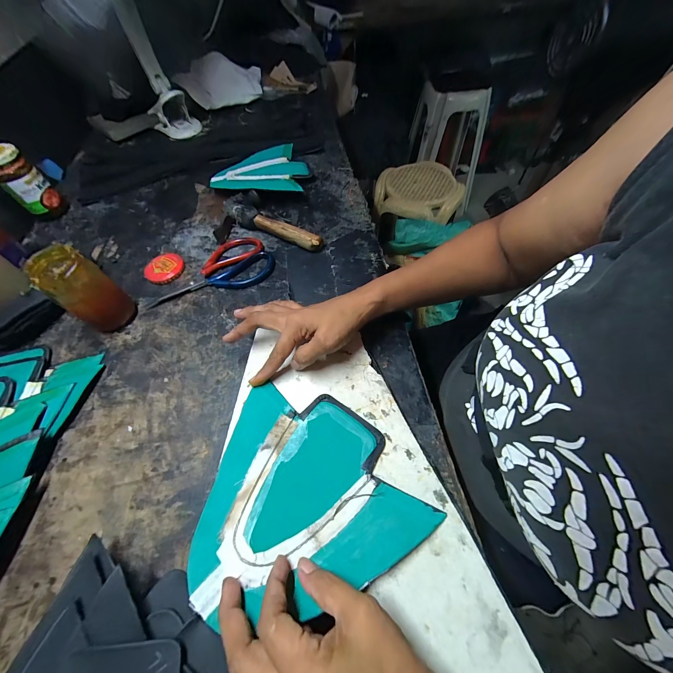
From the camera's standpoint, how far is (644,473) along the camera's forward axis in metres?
0.146

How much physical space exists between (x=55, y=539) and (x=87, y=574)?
0.081 m

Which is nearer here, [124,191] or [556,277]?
[556,277]

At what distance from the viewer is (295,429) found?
0.953 feet

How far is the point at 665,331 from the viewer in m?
0.154

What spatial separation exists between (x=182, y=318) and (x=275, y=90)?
746mm

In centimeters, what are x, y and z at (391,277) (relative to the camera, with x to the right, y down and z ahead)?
(6.4, -6.8, 32.9)

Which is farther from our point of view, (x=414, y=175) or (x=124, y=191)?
(x=414, y=175)

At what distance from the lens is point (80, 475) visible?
1.002 ft

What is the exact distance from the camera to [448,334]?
635 mm

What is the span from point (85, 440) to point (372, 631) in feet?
1.138

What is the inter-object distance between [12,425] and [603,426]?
1.724 feet

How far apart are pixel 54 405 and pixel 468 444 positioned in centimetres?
47.3

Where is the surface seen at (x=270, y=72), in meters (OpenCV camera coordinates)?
(-0.193, -0.766, 0.829)

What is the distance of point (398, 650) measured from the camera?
0.172 m

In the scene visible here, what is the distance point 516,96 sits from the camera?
1562mm

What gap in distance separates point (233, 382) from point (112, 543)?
0.600 ft

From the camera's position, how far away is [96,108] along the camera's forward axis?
0.700 meters

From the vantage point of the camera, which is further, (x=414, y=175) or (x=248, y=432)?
(x=414, y=175)

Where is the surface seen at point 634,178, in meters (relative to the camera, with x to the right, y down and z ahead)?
(0.180, -0.096, 0.173)

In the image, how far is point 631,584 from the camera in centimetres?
14.9

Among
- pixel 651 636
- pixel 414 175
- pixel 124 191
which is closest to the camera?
pixel 651 636

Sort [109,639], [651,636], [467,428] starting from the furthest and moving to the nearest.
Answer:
[467,428]
[109,639]
[651,636]
